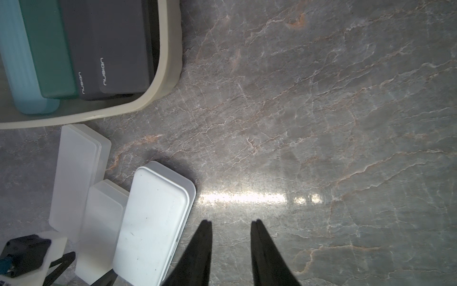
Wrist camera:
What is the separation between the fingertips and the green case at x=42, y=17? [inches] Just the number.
13.1
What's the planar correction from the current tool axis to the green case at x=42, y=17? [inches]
left 9.7 and up 5.0
